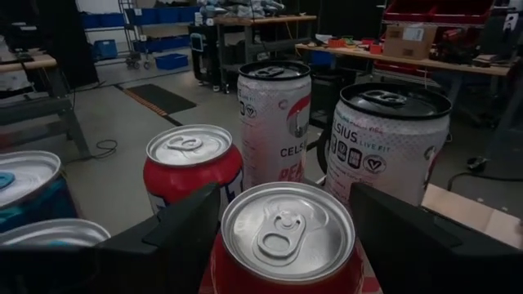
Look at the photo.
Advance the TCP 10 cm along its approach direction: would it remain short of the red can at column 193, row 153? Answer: no
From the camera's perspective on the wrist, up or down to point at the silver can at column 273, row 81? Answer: up
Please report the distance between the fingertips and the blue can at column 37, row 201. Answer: roughly 10.5 cm
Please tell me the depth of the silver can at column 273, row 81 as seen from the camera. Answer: roughly 18.0 cm
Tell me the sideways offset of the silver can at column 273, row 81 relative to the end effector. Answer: 0.4 cm to the left
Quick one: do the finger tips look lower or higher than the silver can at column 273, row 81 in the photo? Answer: lower
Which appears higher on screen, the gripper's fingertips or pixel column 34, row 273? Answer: the gripper's fingertips
